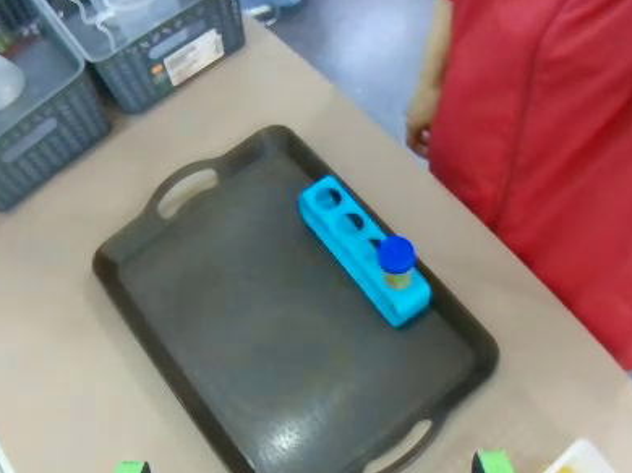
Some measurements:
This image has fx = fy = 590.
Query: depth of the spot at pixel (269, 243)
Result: The distance between the lens and the spot at pixel (269, 243) is 26.0 in.
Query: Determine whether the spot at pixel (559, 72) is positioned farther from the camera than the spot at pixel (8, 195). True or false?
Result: false
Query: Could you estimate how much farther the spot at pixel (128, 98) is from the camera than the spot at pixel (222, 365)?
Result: How much farther the spot at pixel (128, 98) is than the spot at pixel (222, 365) from the camera: 5.5 in.
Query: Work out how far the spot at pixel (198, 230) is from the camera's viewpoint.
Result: The distance from the camera to the spot at pixel (198, 230) is 26.7 in.
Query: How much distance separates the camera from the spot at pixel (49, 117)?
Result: The estimated depth of the spot at pixel (49, 117) from the camera is 26.2 in.
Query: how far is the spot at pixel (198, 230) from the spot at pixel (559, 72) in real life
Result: The straight-line distance between the spot at pixel (559, 72) and the spot at pixel (198, 230) is 16.9 in.
